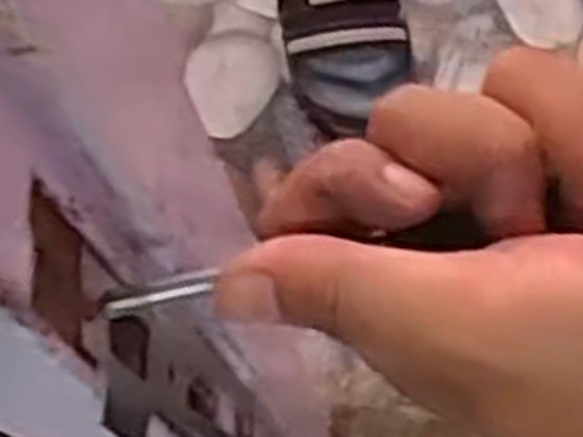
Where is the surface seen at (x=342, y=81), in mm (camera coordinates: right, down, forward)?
(41, -110, 978)

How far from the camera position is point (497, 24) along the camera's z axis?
100.9 cm

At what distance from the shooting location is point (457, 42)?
3.290ft

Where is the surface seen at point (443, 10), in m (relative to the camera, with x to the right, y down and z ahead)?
(0.127, -0.174, 1.009)

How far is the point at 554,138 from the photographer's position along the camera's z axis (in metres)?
0.252

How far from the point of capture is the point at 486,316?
230mm

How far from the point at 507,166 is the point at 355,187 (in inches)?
1.29

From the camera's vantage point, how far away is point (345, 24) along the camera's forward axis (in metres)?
0.966

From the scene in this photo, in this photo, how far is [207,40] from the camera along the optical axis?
102.6 centimetres

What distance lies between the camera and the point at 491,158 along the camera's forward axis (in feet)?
0.815

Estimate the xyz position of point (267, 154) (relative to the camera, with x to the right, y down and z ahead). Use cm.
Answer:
(-1.8, -5.2, 99.9)

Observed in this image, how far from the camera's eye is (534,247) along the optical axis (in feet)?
0.783

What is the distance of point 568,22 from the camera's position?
992mm
